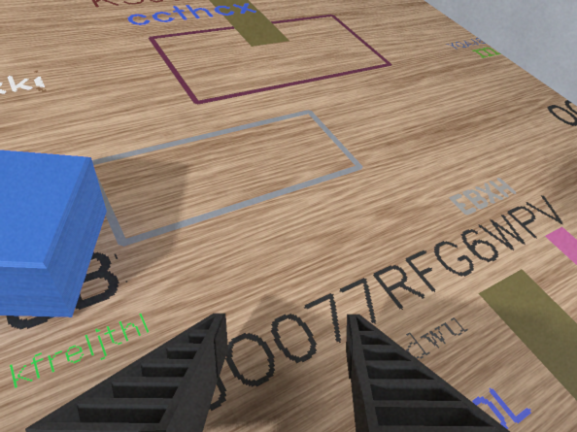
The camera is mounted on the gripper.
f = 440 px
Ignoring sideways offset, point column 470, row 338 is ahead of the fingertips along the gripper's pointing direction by 1 in.
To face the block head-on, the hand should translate 3 in to the left and 1 in up.
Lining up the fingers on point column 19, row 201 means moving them 4 in to the left and 2 in up.
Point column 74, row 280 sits 3 in from the gripper's fingertips.
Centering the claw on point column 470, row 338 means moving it 3 in to the right and 1 in down.
